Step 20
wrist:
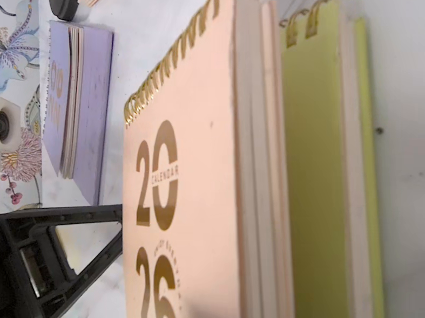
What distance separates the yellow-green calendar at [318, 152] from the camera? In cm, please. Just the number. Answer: 10.6
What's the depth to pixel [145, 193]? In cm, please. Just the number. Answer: 15.7
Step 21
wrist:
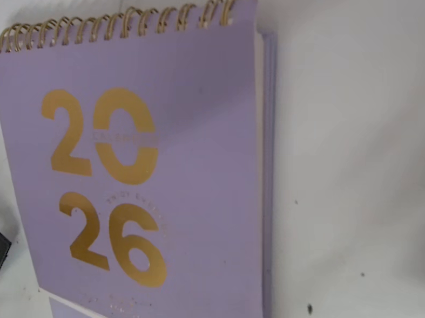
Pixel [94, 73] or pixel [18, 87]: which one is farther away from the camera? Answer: pixel [18, 87]
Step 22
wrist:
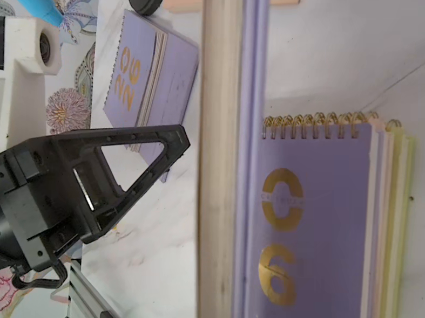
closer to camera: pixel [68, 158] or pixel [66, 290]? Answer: pixel [68, 158]
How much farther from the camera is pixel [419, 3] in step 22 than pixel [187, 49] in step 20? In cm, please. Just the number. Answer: 10.2
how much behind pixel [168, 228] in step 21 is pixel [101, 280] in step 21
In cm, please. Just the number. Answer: 3.6
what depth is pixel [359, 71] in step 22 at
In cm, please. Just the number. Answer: 23.3
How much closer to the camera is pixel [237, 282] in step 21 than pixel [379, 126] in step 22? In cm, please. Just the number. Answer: 4.7
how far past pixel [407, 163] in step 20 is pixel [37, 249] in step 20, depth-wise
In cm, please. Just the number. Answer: 11.1
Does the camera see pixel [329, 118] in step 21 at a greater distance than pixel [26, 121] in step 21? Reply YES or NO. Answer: NO.
